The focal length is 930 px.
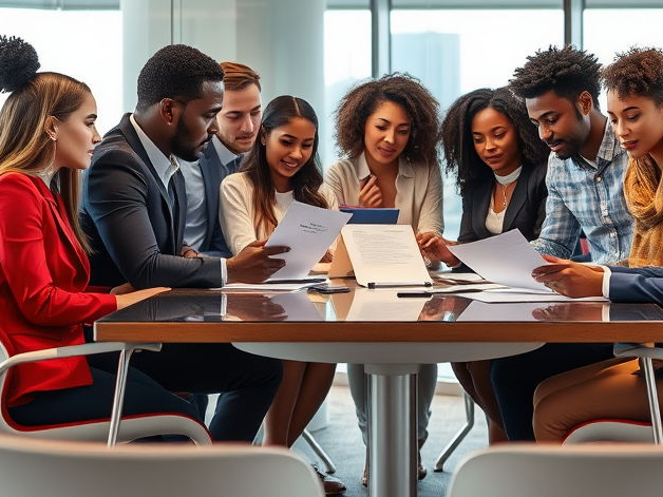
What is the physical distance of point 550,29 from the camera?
4829mm

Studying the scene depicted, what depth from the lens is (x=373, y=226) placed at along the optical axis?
2844mm

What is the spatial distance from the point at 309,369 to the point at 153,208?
3.05 feet

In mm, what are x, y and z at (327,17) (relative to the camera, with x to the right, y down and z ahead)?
(-19, -1228, 4925)

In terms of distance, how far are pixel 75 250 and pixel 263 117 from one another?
4.09 feet

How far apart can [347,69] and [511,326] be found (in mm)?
3255

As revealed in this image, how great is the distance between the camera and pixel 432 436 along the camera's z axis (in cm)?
438

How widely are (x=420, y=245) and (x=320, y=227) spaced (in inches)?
28.4

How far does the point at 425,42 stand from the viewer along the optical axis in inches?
195

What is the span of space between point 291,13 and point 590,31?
1.56 metres

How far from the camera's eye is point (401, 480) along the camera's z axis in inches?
84.2

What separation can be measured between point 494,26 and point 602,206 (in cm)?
194

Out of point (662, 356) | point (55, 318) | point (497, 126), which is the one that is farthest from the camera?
point (497, 126)

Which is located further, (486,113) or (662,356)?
(486,113)

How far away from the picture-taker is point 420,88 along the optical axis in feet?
12.6

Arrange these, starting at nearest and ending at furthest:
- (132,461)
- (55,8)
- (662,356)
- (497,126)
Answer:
(132,461) < (662,356) < (497,126) < (55,8)

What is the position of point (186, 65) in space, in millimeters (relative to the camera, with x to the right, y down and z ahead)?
(-463, -585, 2999)

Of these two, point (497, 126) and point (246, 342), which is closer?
point (246, 342)

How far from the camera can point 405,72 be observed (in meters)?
4.93

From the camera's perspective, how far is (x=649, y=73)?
293 cm

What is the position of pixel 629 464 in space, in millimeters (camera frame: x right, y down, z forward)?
(290, 211, 895)

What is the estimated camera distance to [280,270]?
270 centimetres

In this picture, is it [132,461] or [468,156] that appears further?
[468,156]
